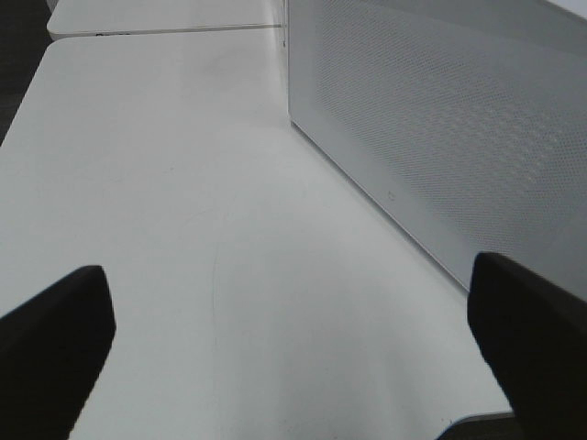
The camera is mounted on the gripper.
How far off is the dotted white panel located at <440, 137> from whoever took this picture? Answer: 33.3 centimetres.
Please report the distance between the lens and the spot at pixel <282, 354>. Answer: 35.3 centimetres.
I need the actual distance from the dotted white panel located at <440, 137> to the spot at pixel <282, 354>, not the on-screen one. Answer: 20.3 centimetres.
